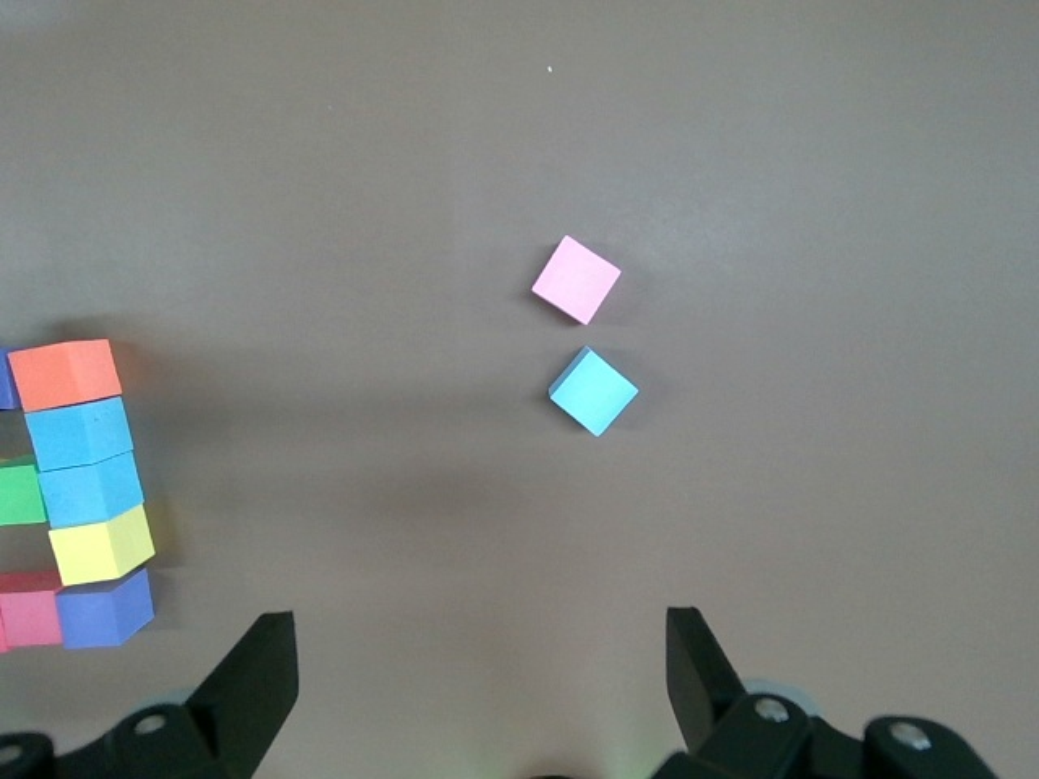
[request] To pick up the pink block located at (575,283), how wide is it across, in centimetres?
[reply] To fit around the pink block located at (575,283), the fingers should spread 6.0 cm.
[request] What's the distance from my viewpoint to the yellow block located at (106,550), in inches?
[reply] Relative to the camera, the yellow block located at (106,550) sits at a depth of 24.7 in.
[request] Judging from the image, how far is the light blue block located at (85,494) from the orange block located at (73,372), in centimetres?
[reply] distance from the light blue block located at (85,494) to the orange block located at (73,372) is roughly 12.1 cm
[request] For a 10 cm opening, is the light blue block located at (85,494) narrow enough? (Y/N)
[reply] Y
